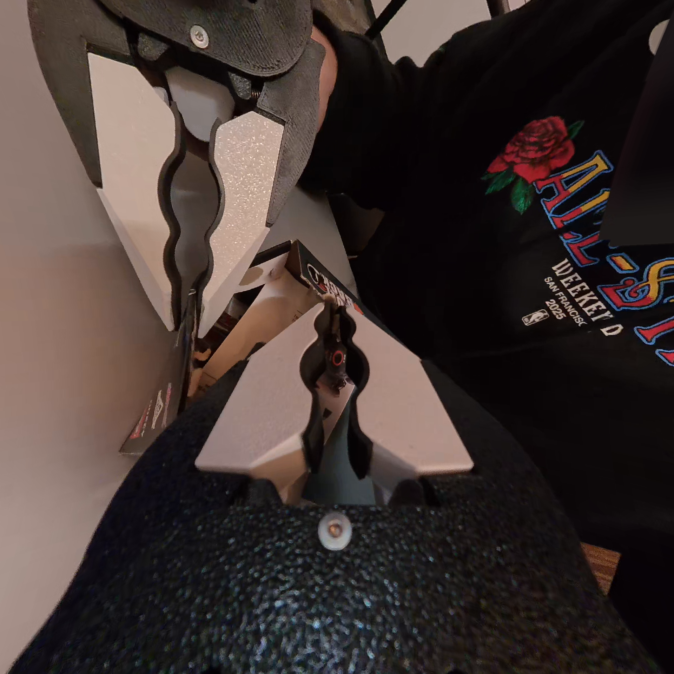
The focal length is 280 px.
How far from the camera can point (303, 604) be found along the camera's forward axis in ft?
0.137

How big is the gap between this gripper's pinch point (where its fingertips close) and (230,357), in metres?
0.063

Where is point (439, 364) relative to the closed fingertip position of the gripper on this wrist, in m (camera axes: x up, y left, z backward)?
(-0.043, -0.107, -0.142)

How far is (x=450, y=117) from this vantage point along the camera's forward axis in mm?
273

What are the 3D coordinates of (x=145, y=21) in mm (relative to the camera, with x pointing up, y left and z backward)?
(100, 61, -90)

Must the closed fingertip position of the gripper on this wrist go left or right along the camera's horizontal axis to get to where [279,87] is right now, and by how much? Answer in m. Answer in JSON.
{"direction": "left", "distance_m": 0.023}

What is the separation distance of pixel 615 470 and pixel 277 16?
322 millimetres

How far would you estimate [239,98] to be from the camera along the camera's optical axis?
0.353 feet

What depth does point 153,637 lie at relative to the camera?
0.039 m

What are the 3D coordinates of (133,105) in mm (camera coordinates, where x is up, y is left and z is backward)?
(81, 71, -99)

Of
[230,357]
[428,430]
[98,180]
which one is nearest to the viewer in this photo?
[428,430]

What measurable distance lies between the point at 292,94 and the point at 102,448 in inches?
8.03

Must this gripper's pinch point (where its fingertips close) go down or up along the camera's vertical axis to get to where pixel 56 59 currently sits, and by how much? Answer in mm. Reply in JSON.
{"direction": "up", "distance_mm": 73}

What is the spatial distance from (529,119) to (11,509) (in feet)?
1.365

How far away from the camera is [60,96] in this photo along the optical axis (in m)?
0.093

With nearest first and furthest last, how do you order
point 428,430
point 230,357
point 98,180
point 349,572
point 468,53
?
point 349,572
point 428,430
point 98,180
point 230,357
point 468,53

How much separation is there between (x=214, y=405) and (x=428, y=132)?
1.094ft

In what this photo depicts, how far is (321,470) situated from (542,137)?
0.296 metres

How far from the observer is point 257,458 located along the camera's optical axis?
0.065 metres

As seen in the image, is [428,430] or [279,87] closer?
[428,430]

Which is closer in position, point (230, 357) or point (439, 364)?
point (230, 357)

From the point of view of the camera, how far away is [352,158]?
0.285m

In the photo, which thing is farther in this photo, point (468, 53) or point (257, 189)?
point (468, 53)

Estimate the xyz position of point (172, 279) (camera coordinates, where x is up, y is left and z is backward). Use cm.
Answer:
(2.5, 7.3, -12.5)

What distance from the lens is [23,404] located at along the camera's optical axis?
0.143 metres

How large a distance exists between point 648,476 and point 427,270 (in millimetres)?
226

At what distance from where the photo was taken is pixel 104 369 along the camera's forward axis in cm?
16.8
